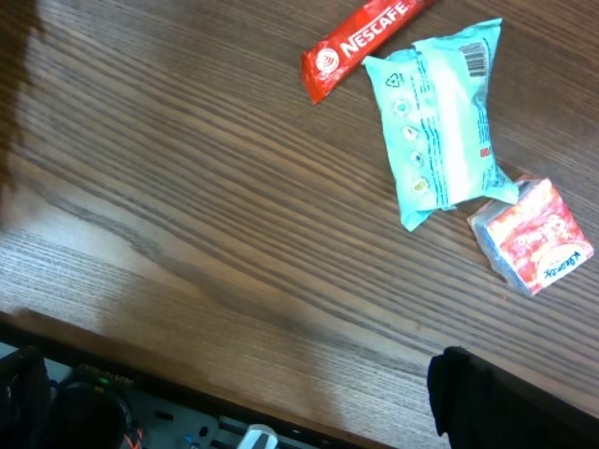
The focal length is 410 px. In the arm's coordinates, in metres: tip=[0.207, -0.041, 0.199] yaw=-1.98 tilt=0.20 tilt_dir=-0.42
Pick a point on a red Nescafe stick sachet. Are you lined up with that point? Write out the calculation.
Red Nescafe stick sachet: pixel (331, 61)
Where the gripper would land: (242, 197)
Gap right in the picture ≈ 0.058 m
Gap up in the picture ≈ 0.094 m
Picture right, in the arm's axes = (cos(yaw), sin(yaw)) = (cos(-1.98), sin(-1.98)) = (-0.398, -0.917)
Picture up, in the arm's axes = (-sin(yaw), cos(yaw)) = (0.917, -0.398)
Move = gap right × picture right + gap up × picture up = 0.058 × (-0.398, -0.917) + 0.094 × (0.917, -0.398) = (0.063, -0.091) m
Goal = tip + move = (0.207, -0.041) + (0.063, -0.091) = (0.270, -0.132) m
Length of the move = √(0.063² + (-0.091)²) = 0.111 m
Lined up (within 0.02 m)? 0.111 ≥ 0.02, so no
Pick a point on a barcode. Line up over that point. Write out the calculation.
Barcode: pixel (474, 51)
Where the gripper would land: (242, 197)
Gap right in the picture ≈ 0.141 m
Gap up in the picture ≈ 0.099 m
Picture right, in the arm's axes = (cos(yaw), sin(yaw)) = (cos(-1.98), sin(-1.98)) = (-0.398, -0.917)
Picture up, in the arm's axes = (-sin(yaw), cos(yaw)) = (0.917, -0.398)
Move = gap right × picture right + gap up × picture up = 0.141 × (-0.398, -0.917) + 0.099 × (0.917, -0.398) = (0.035, -0.169) m
Goal = tip + move = (0.207, -0.041) + (0.035, -0.169) = (0.242, -0.210) m
Length of the move = √(0.035² + (-0.169)²) = 0.173 m
Lined up before the move (within 0.02 m)? 0.173 ≥ 0.02, so no
